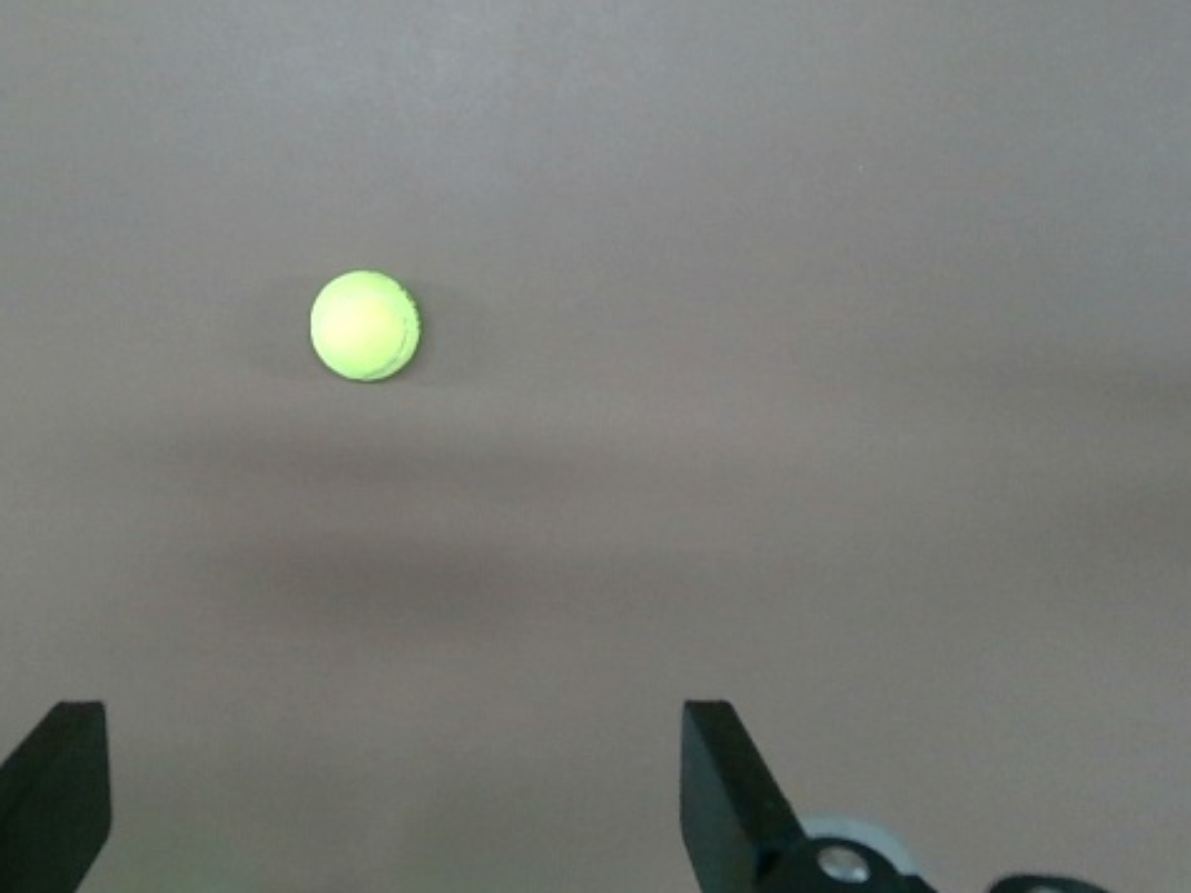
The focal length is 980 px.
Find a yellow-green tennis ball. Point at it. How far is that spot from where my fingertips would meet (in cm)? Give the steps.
Where the fingertips would meet: pixel (398, 717), depth ≈ 16.4 cm
Yellow-green tennis ball: pixel (364, 314), depth ≈ 56.4 cm
Forward = object depth - fingertip depth = 56.4 - 16.4 = 40.0 cm
Right of the fingertips ≈ -4.4 cm
Down from the fingertips ≈ -8.2 cm
Straight-line distance = sqrt(forward^2 + right^2 + down^2) = sqrt(40.0^2 + (-4.4)^2 + (-8.2)^2) = 41.1 cm
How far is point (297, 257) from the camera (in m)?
0.609
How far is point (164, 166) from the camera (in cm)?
59.9
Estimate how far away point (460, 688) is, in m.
0.654
